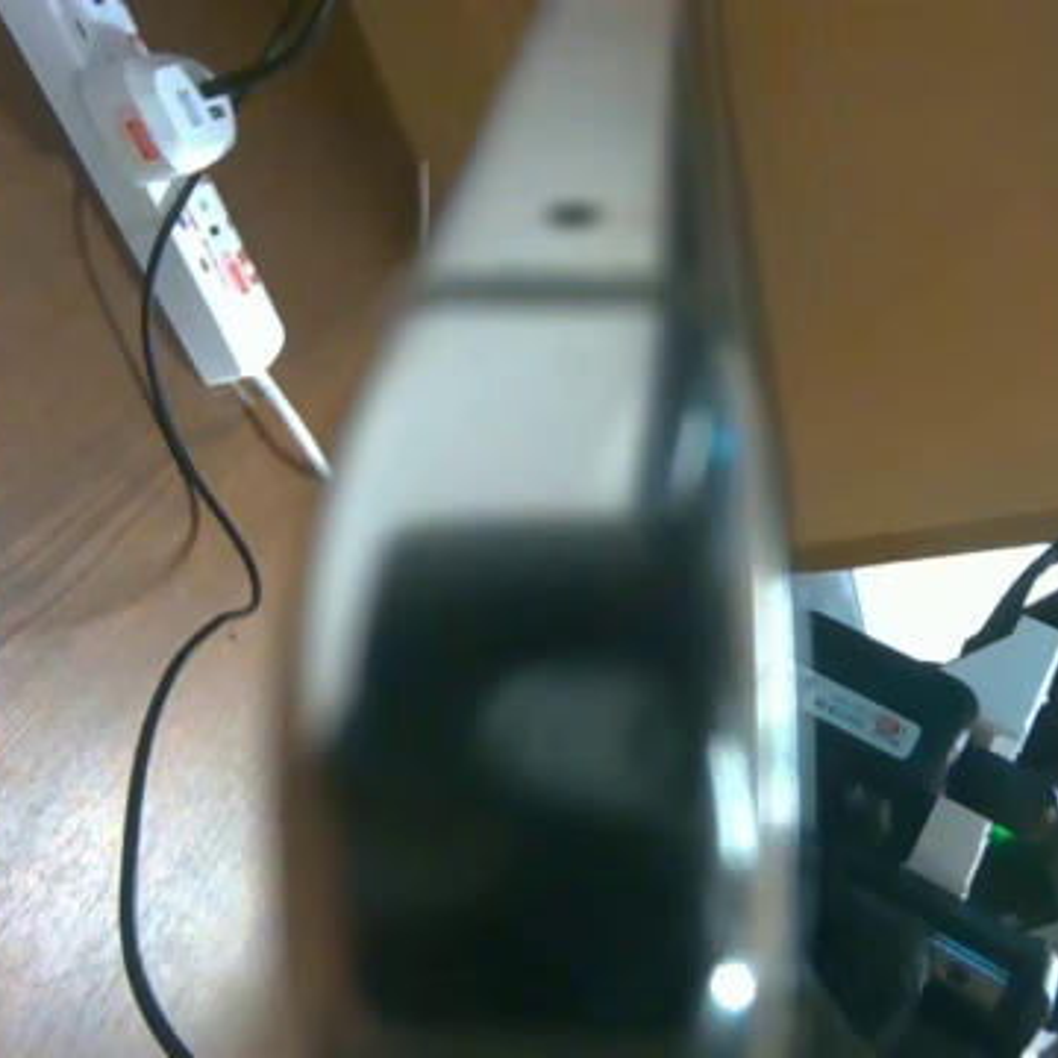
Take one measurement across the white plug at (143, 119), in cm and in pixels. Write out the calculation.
Real size ≈ 4.7 cm
Edge pixels: (102, 135), (204, 96)
Size in the image = sqrt((204 - 102)^2 + (135 - 96)^2) = 109 px
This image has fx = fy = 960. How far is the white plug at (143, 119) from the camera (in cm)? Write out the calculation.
Depth = focal length * real size / size in the image = 960 * 4.7 / 109 = 41.4 cm
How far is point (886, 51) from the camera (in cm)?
72.6
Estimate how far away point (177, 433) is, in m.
0.463
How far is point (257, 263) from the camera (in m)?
0.562
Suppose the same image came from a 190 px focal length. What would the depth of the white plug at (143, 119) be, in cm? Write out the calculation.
Depth = focal length * real size / size in the image = 190 * 4.7 / 109 = 8.2 cm
